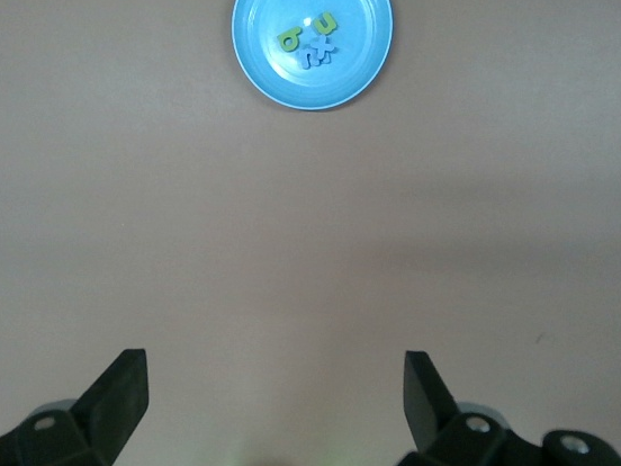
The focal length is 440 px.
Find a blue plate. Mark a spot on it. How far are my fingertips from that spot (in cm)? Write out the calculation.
Where the fingertips would meet: pixel (275, 375), depth ~ 16.4 cm
Blue plate: pixel (313, 8), depth ~ 55.0 cm
Ahead = object depth - fingertip depth = 55.0 - 16.4 = 38.6 cm
Right of the fingertips ~ 2.4 cm
Down from the fingertips ~ -31.9 cm
Straight-line distance = sqrt(ahead**2 + right**2 + down**2) = sqrt(38.6**2 + 2.4**2 + (-31.9)**2) = 50.1 cm
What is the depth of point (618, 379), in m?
0.624
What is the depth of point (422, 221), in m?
0.599
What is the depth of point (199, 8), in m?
0.564
